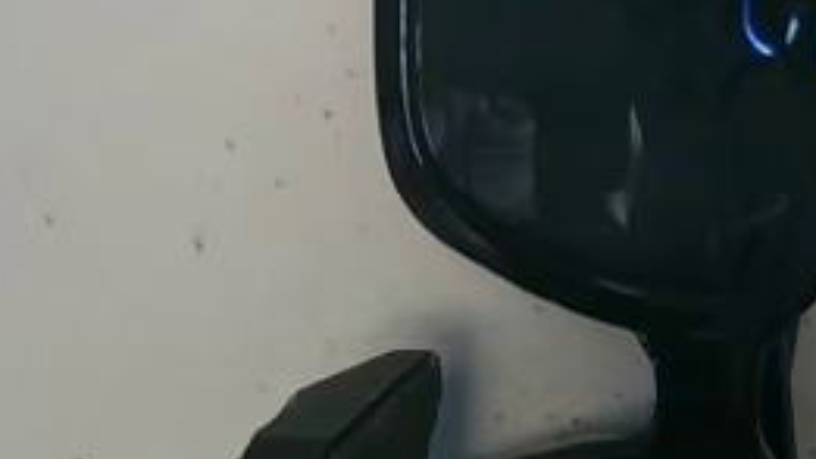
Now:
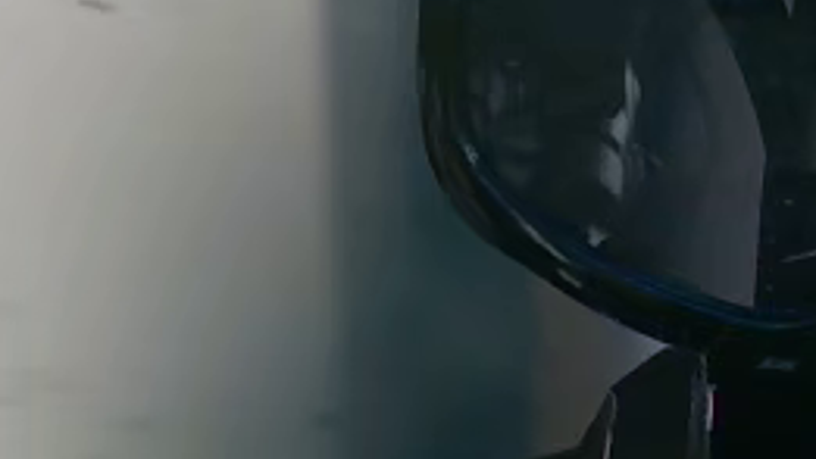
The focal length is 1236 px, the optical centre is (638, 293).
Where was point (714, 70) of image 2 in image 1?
moved
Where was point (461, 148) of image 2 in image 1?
moved
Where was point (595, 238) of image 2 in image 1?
moved
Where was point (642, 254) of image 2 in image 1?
moved
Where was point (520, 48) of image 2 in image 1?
moved
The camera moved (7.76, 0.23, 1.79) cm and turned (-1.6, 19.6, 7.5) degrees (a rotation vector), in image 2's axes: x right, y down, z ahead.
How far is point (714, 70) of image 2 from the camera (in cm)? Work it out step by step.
Same point in image 1: it moved, so can't triangulate
Depth ~ 11.7 cm
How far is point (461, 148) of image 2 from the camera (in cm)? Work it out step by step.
Same point in image 1: it moved, so can't triangulate
Depth ~ 12.2 cm
